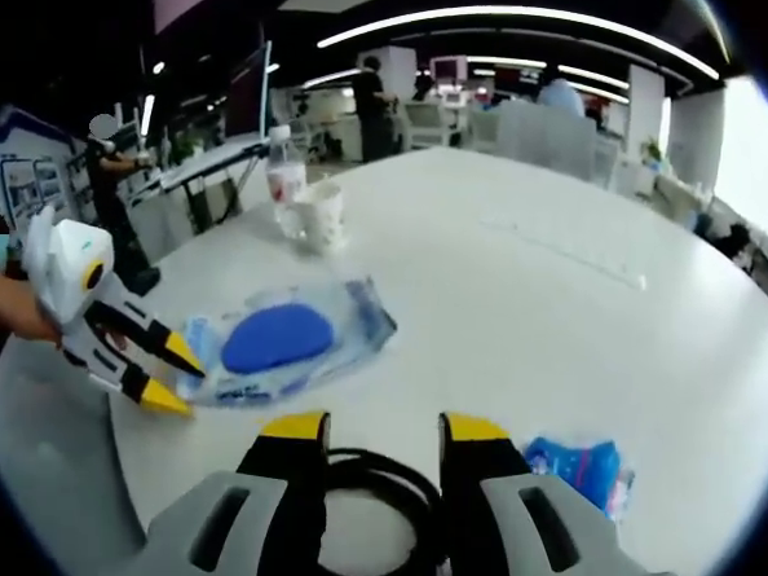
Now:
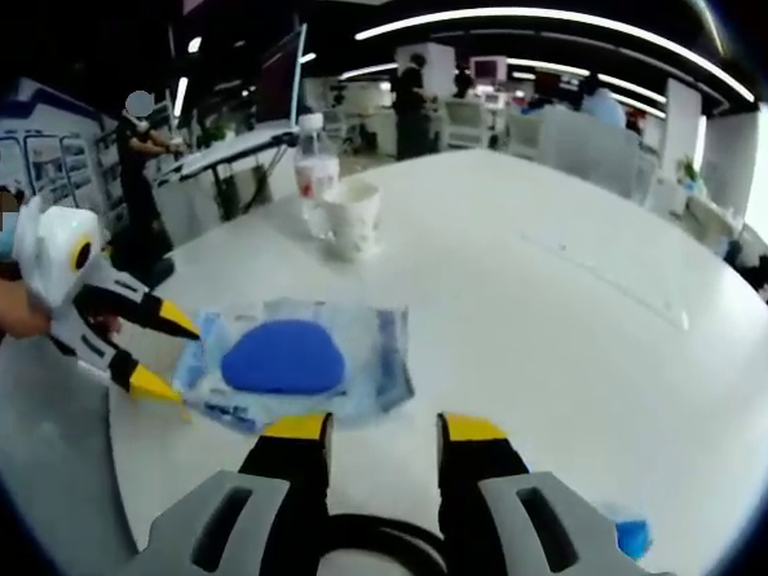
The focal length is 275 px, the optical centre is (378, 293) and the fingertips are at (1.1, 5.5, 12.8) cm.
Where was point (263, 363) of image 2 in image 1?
[259, 344]
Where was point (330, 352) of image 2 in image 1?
[317, 322]
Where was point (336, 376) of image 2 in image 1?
[327, 337]
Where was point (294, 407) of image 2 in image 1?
[292, 374]
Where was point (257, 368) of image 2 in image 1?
[255, 349]
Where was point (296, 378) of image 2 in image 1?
[292, 348]
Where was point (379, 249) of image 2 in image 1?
[346, 241]
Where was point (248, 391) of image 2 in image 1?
[253, 371]
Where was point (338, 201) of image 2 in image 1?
[307, 201]
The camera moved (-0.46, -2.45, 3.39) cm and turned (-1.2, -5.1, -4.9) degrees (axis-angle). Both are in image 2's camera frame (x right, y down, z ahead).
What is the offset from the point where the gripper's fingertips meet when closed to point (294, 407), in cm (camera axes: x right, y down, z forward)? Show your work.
Match in image 1: (292, 374)
Lens distortion: too large to triangulate
Depth by eye ≈ 18.4 cm
Right of the camera ≈ -6.3 cm
Down from the camera ≈ 8.4 cm
From the fingertips = (right, down, depth) − fingertips = (-6.3, 8.4, 18.4) − (1.1, 5.5, 12.8) = (-7.4, 2.9, 5.6) cm
Between the fingers? no
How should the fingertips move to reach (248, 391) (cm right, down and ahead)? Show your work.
Match in image 1: (253, 371)
Lens distortion: too large to triangulate
Depth by eye ≈ 19.3 cm
Right of the camera ≈ -10.5 cm
Down from the camera ≈ 7.9 cm
From the fingertips = (right, down, depth) − fingertips = (-10.5, 7.9, 19.3) − (1.1, 5.5, 12.8) = (-11.6, 2.4, 6.5) cm
Between the fingers? no
